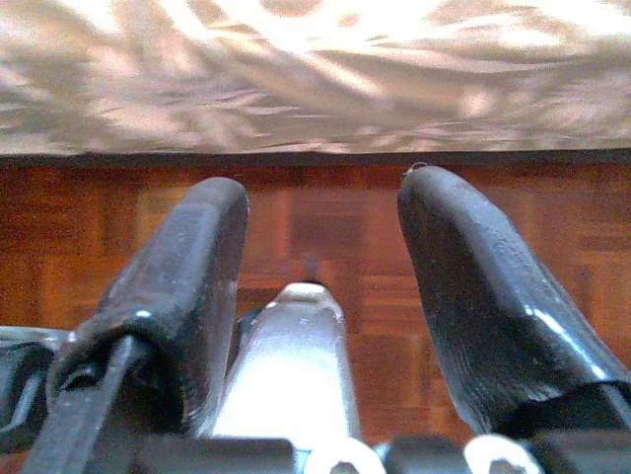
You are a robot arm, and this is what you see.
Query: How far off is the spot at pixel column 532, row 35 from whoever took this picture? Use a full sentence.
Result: The spot at pixel column 532, row 35 appears at a camera distance of 339 mm.
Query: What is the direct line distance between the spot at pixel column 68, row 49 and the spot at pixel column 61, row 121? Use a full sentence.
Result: The segment joining the spot at pixel column 68, row 49 and the spot at pixel column 61, row 121 has a length of 144 mm.
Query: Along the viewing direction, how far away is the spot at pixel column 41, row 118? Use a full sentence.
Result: The depth of the spot at pixel column 41, row 118 is 430 mm.
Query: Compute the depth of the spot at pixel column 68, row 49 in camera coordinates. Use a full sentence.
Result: From the viewpoint of this photo, the spot at pixel column 68, row 49 is 320 mm away.
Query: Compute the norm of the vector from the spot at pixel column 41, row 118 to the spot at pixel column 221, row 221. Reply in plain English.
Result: Straight-line distance, the spot at pixel column 41, row 118 to the spot at pixel column 221, row 221: 472 mm.
